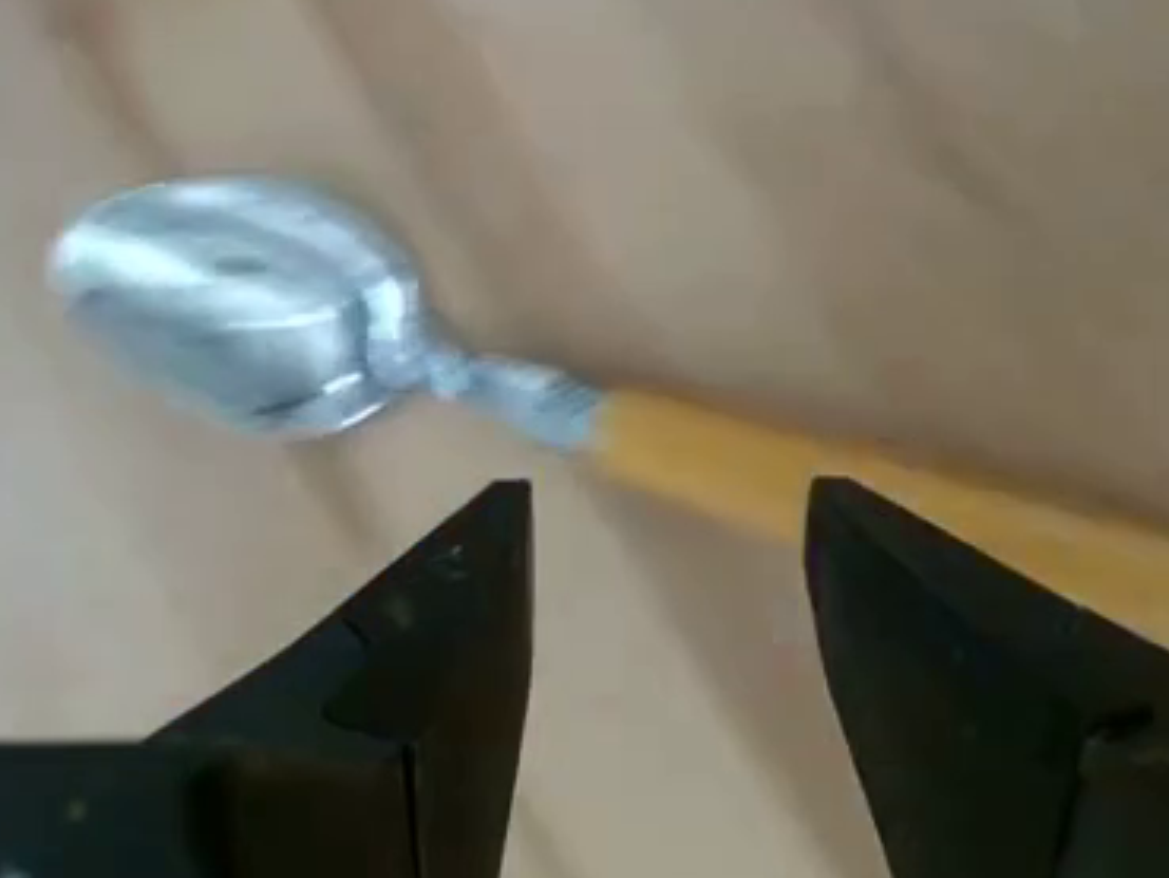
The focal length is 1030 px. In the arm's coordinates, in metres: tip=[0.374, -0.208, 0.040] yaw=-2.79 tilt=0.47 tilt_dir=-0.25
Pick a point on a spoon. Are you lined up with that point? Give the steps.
Spoon: pixel (508, 400)
Spot straight below the gripper: (757, 475)
Gap right in the image ≈ -0.041 m
Gap up in the image ≈ 0.008 m
Image right, in the arm's axes = (cos(yaw), sin(yaw)) = (cos(-2.79), sin(-2.79)) = (-0.939, -0.344)
Image up, in the arm's axes = (-sin(yaw), cos(yaw)) = (0.344, -0.939)
Move = gap right * image right + gap up * image up = -0.041 * (-0.939, -0.344) + 0.008 * (0.344, -0.939) = (0.041, 0.007) m
Goal = tip + move = (0.374, -0.208) + (0.041, 0.007) = (0.415, -0.201) m
Distance to move = sqrt(0.041^2 + 0.007^2) = 0.042 m
Lined up (within 0.02 m)? 0.042 >= 0.02, so no
